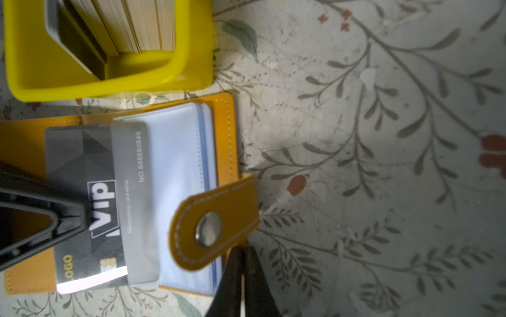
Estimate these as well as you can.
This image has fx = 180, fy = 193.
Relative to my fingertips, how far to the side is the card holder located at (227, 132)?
Left 8 millimetres.
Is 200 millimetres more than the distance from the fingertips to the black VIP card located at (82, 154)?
Yes.
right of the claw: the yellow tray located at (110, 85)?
No.
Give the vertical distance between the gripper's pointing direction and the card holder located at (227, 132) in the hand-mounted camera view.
Up 56 millimetres.
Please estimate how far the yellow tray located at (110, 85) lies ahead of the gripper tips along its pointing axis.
About 12 millimetres.
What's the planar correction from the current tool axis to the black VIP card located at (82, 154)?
Left 91 millimetres and up 42 millimetres.
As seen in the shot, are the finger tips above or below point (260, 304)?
Above.
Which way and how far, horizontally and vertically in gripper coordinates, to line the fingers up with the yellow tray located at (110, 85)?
Left 51 millimetres and up 79 millimetres.
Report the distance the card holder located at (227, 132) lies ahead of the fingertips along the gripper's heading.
About 26 millimetres.
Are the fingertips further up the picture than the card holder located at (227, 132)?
No.
